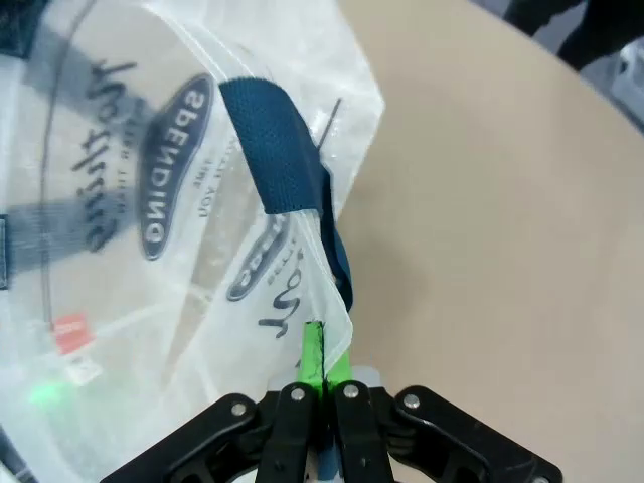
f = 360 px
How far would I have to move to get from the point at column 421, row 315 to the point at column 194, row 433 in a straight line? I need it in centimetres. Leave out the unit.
26.7
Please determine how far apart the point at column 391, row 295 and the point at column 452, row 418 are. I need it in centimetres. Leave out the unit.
23.5
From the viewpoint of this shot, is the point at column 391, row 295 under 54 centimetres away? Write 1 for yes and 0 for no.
1
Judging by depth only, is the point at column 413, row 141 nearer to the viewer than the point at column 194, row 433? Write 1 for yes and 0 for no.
0
